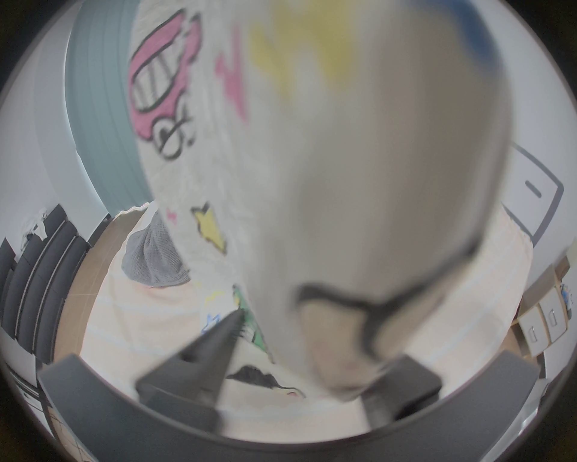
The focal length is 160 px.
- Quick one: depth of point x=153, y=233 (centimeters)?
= 21.5
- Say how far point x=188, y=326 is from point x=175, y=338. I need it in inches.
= 1.2
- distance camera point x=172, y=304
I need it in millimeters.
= 220
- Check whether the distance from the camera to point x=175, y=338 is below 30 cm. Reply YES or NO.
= YES
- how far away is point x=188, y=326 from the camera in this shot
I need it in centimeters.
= 19.4
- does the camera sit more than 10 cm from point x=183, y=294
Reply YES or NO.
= YES
